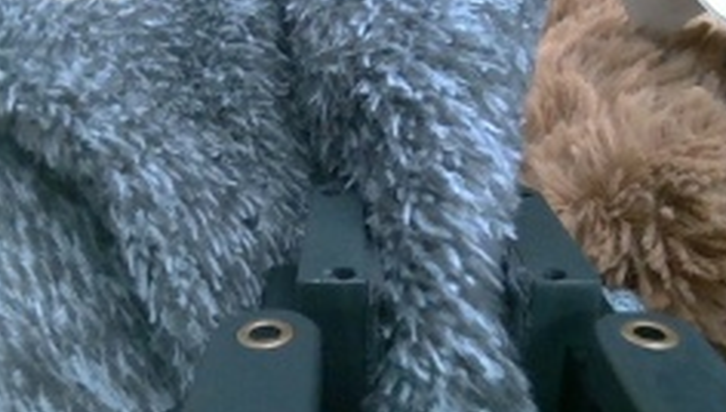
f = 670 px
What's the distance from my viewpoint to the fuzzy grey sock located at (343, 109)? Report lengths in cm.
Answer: Depth: 10.3 cm.
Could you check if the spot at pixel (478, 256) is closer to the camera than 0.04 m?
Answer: no
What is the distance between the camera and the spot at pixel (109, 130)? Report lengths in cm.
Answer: Roughly 11.2 cm.
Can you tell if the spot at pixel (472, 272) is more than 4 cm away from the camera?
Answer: yes
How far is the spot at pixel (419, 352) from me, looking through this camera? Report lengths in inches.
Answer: The depth is 3.2 in.
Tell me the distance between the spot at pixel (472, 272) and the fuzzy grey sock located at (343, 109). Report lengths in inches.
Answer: Close to 1.3 in.
